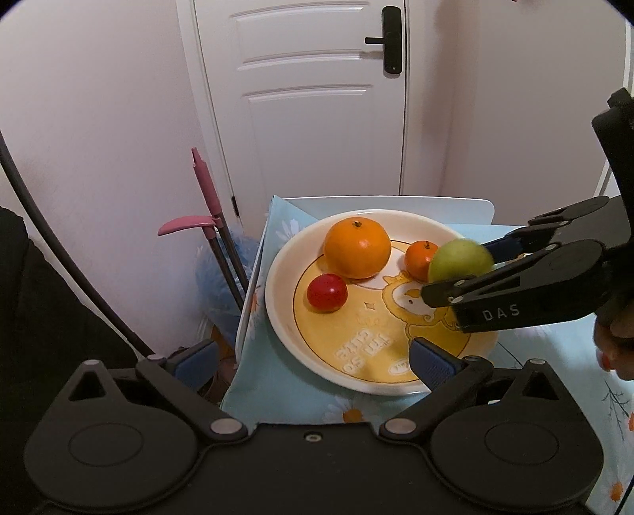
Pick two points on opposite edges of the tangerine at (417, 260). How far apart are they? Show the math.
Actual size ≈ 3.7 cm
Opposite edges: (412, 278), (425, 240)
Size in pixels = sqrt((425 - 412)^2 + (278 - 240)^2) = 40 px
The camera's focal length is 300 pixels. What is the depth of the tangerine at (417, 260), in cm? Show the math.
Depth = focal length * actual size / size in pixels = 300 * 3.7 / 40 = 27.8 cm
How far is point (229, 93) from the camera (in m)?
0.958
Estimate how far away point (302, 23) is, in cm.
76.4
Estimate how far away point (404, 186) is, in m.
1.235
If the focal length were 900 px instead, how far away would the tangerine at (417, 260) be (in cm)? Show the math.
Depth = focal length * actual size / size in pixels = 900 * 3.7 / 40 = 83.2 cm
